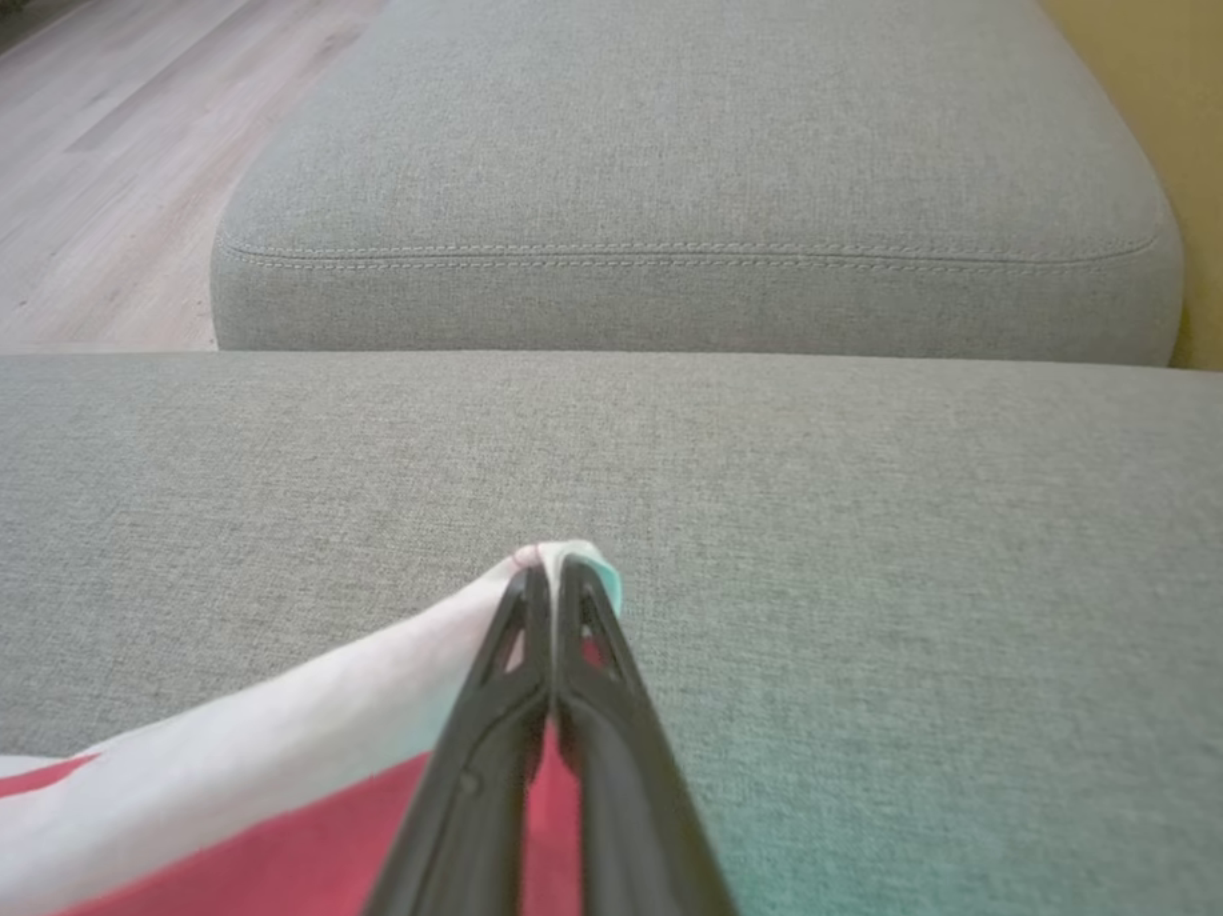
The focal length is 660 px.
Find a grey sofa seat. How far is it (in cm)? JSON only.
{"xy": [571, 175], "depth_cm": 34.2}
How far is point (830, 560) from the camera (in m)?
0.160
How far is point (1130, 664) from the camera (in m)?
0.137
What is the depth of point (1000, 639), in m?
0.143
